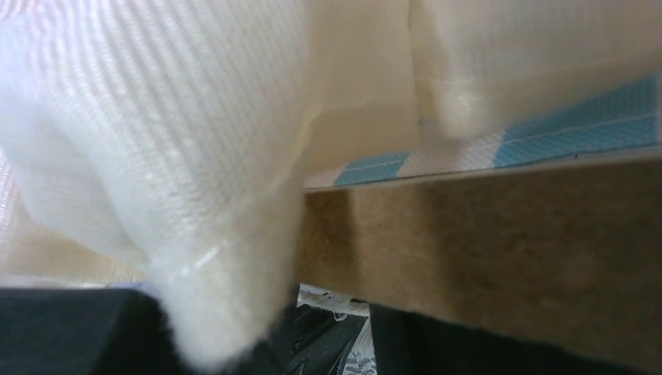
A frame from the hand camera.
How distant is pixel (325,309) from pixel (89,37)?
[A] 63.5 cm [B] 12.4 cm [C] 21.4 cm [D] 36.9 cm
[B] 12.4 cm
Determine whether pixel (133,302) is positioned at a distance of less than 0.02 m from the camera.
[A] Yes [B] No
[B] No
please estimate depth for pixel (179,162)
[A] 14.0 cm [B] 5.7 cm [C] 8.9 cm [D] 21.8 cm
[B] 5.7 cm
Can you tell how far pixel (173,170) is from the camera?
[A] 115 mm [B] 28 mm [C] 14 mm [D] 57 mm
[D] 57 mm
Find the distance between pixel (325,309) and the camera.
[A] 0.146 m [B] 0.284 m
[A] 0.146 m
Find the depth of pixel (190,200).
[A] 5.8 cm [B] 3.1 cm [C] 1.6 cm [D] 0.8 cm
[A] 5.8 cm
